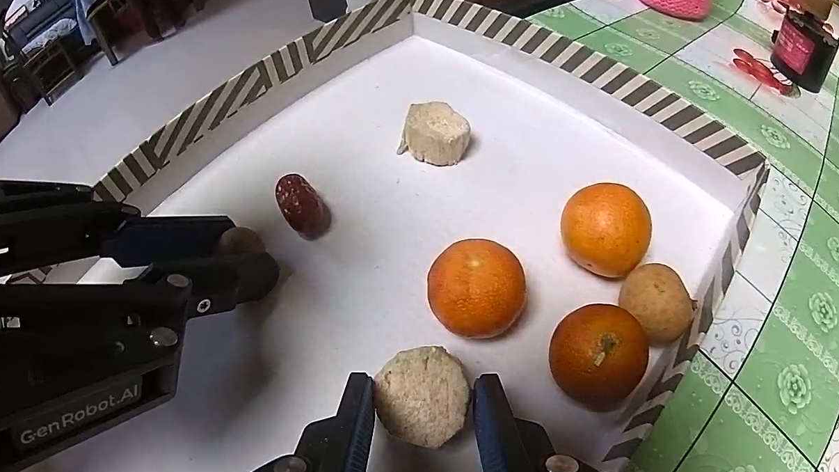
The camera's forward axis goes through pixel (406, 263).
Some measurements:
What is the position of the oranges expressed in the camera frame? Axes: x right, y down, z forward. Answer in centimetres.

(1.7, 0.4, 12.7)

Compute the position of the beige chunk relative to the camera in centimetres. Axis convention: x right, y down, z forward.

(0.1, 3.5, 11.3)

